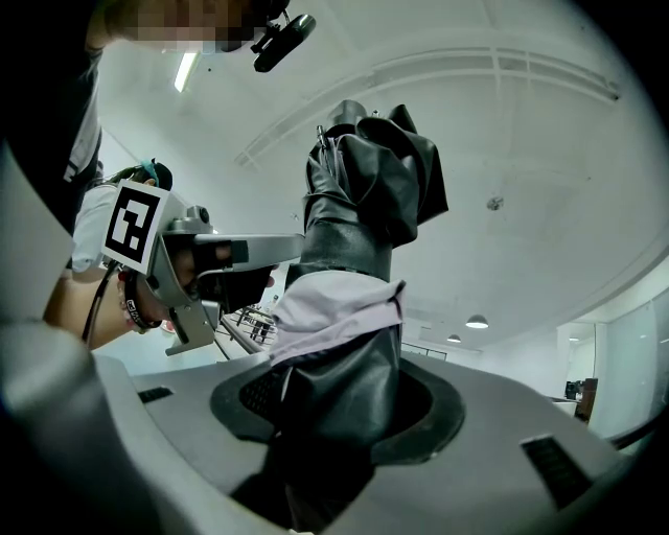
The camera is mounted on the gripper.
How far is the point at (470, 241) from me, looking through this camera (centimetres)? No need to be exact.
245
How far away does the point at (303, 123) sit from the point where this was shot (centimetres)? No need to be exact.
164
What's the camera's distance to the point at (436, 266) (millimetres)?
3504
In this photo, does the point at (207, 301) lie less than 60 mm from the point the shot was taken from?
No
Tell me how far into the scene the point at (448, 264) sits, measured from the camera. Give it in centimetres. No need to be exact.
322
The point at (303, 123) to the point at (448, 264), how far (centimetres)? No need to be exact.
391
